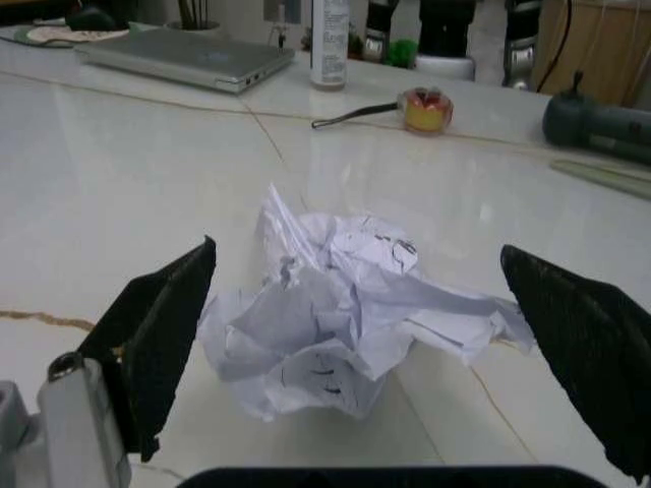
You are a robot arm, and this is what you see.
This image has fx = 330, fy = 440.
Camera-to-point at (x=388, y=195) range (centimetres)? -> roughly 28.5cm
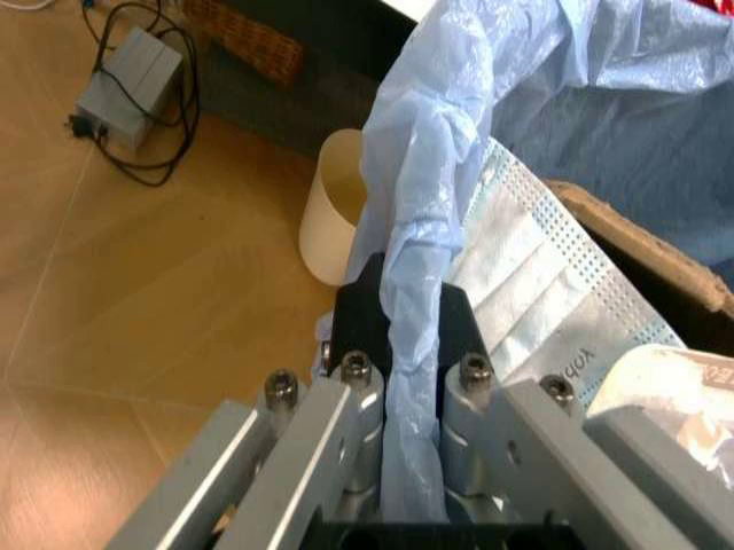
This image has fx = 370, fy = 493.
Camera-to-point at (x=151, y=264) range (centimetres)? -> roughly 81.4cm
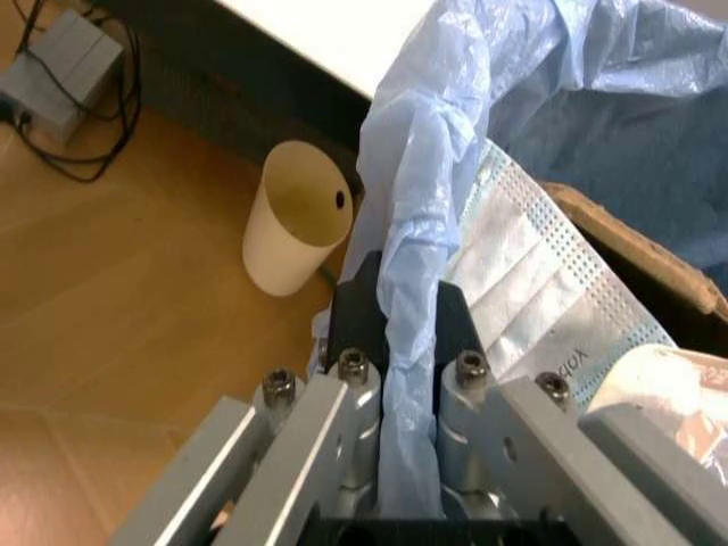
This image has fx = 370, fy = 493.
Camera-to-wood floor located at (x=115, y=296) range (centimetres)? -> roughly 76.6cm
